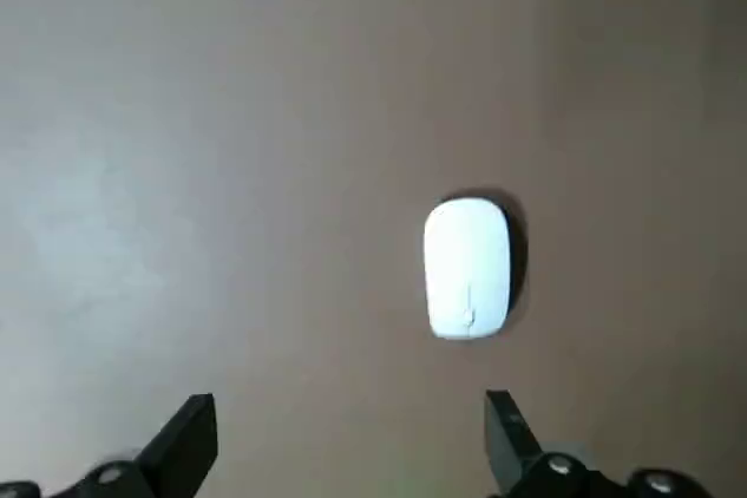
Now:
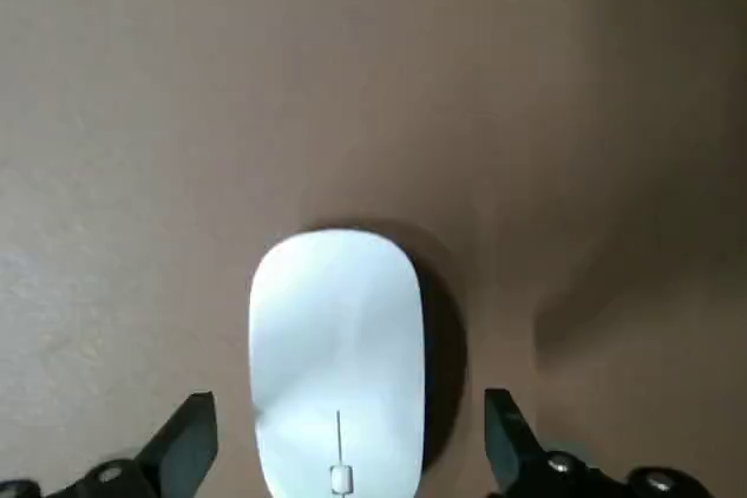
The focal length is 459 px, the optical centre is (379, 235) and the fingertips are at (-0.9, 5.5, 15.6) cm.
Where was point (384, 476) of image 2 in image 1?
[489, 314]
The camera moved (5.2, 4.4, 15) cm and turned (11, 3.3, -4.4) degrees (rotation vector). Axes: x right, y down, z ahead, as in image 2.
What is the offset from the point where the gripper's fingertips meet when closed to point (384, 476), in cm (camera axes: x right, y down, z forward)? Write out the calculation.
Match in image 1: (489, 314)
Lens distortion: small
Corrected for the turn = (489, 314) rotated by (-11, -3.3, 4.4) degrees = (457, 415)
Parallax in x = 457 - 384 = 73 px
Pixels from centre = 457 - 379 = 78 px
Depth = (focal length × move right - pixels from centre × move ahead) / parallax = (459 × 5.2 - 78 × 15) / 73 = (2386.8 - 1170) / 73 = 1216.8 / 73 = 16.7 cm
Right of the camera = (x - centre x) × depth / focal length = (384 - 379) × 16.7 / 459 = 0.2 cm
Down from the camera = (y - centre y) × depth / focal length = (476 - 235) × 16.7 / 459 = 8.8 cm
Offset = (right, down, depth) - fingertips = (0.2, 8.8, 16.7) - (-0.9, 5.5, 15.6) = (1.1, 3.3, 1.1) cm
Between the fingers? no
